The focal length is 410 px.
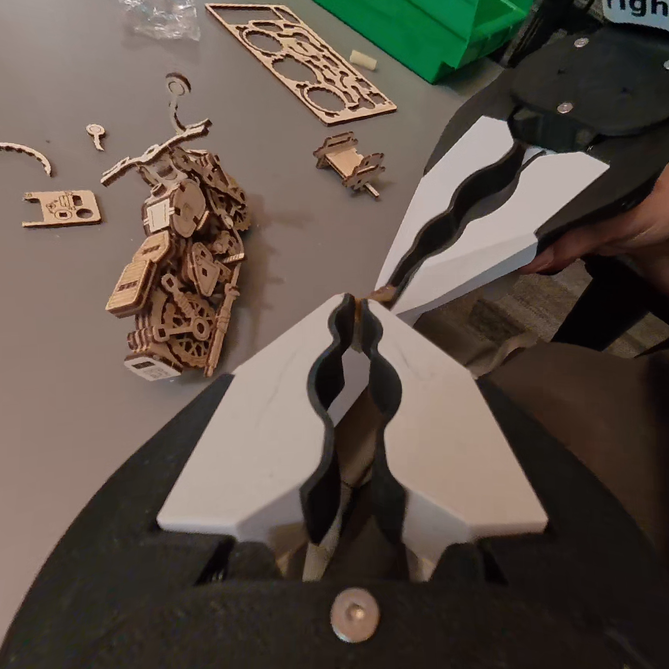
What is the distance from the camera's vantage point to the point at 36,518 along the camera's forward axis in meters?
0.150

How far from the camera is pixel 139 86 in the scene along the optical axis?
28.8 cm

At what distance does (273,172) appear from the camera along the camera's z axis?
28.2 cm

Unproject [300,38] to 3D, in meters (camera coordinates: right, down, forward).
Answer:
(-0.029, -0.280, 0.391)

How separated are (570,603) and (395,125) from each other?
0.379 m

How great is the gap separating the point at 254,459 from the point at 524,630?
4.8 centimetres

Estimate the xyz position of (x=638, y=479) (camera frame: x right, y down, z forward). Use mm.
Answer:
(122, 58, 155)

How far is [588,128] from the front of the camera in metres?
0.158

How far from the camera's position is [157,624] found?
0.167 feet

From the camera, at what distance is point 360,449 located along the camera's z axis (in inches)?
7.74

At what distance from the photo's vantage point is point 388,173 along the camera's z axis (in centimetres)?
31.9

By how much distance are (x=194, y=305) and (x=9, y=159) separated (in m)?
0.139

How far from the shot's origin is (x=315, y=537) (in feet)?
0.244

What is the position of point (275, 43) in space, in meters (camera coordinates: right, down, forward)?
(-0.050, -0.261, 0.373)

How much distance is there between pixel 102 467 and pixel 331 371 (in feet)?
0.374

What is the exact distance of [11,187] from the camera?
0.714 ft
